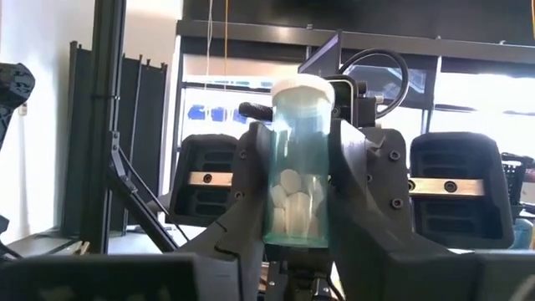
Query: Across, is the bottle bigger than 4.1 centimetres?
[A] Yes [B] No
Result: [B]
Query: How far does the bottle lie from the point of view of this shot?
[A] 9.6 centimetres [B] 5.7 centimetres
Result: [A]
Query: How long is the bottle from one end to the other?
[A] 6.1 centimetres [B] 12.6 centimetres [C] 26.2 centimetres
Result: [A]
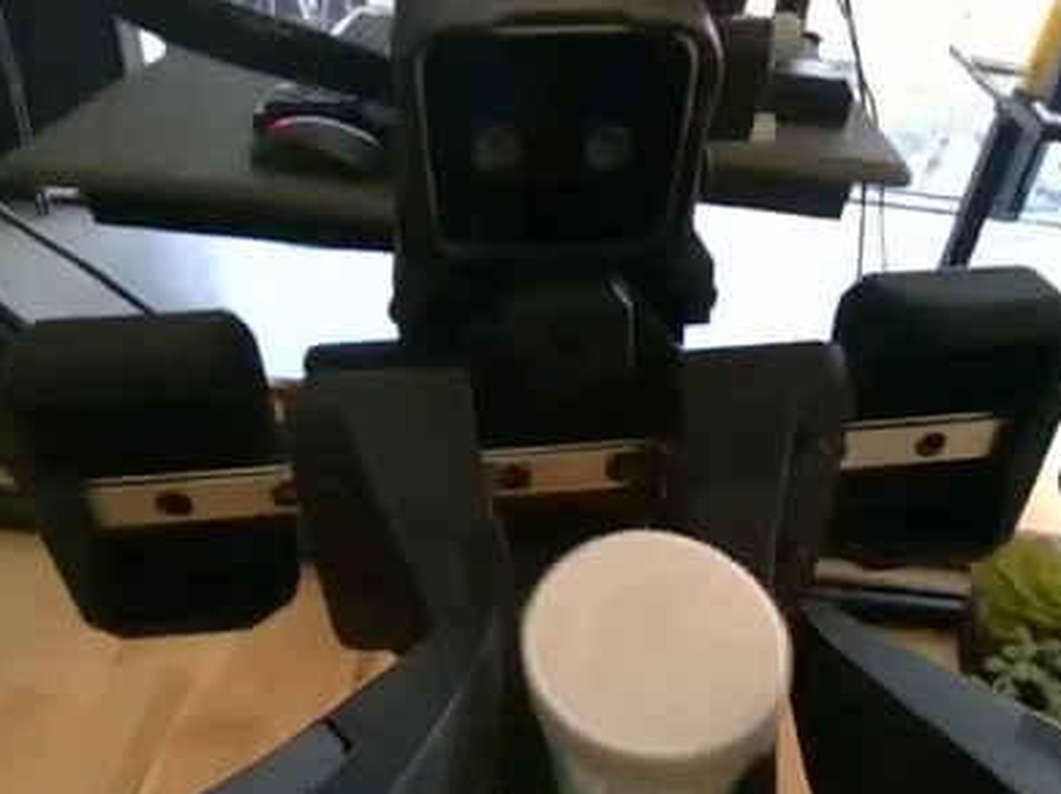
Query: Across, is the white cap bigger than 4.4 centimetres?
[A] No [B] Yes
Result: [A]
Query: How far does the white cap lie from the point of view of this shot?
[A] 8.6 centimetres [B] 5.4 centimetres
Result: [A]
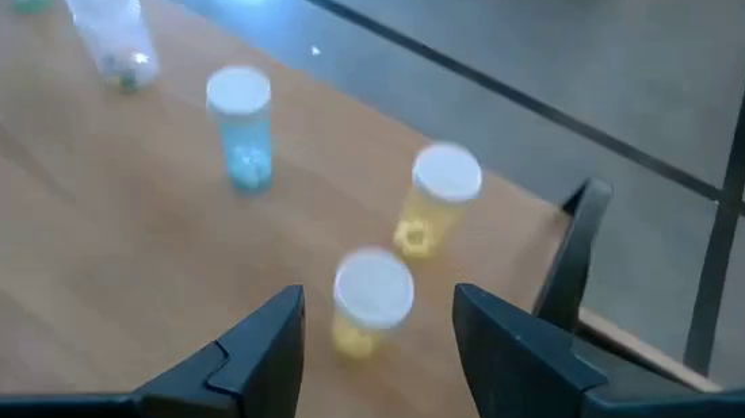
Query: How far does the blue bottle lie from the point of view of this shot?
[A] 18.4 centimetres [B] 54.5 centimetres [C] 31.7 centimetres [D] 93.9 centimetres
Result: [A]
